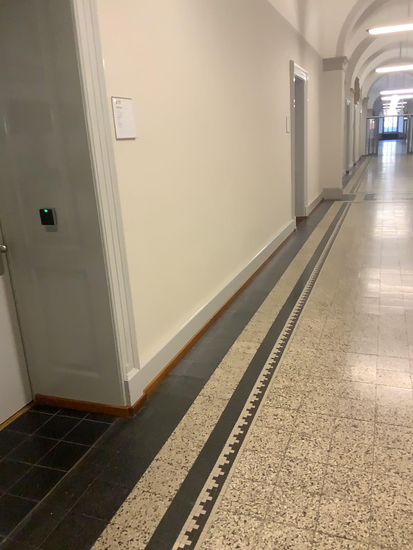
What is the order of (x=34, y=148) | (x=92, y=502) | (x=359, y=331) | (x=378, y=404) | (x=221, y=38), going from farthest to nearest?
(x=221, y=38) → (x=359, y=331) → (x=378, y=404) → (x=34, y=148) → (x=92, y=502)

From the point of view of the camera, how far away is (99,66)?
2.25m

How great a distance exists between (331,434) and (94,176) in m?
1.78

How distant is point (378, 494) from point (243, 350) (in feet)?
5.00

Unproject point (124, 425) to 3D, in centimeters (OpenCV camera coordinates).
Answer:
(-44, 86, 251)

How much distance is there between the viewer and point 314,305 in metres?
4.08

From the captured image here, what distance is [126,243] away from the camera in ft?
8.55

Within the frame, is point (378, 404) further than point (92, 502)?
Yes

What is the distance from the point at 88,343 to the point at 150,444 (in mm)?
662

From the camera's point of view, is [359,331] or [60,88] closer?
[60,88]

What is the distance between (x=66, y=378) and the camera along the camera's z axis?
2.73 metres

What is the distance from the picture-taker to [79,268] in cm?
246

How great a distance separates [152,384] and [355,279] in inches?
104

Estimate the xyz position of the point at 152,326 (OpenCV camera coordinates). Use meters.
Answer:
(-0.34, 0.38, 2.97)

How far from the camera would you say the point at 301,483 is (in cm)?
202

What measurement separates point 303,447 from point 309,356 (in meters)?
0.98

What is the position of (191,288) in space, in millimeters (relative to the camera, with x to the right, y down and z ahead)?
(-111, 149, 3584)

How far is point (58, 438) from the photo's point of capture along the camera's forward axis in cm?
244

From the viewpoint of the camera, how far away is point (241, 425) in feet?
8.03

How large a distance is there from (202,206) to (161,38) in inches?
50.1

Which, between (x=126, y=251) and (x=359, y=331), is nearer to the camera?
(x=126, y=251)

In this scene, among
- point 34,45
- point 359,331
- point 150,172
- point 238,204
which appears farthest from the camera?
point 238,204

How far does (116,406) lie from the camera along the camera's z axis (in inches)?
104
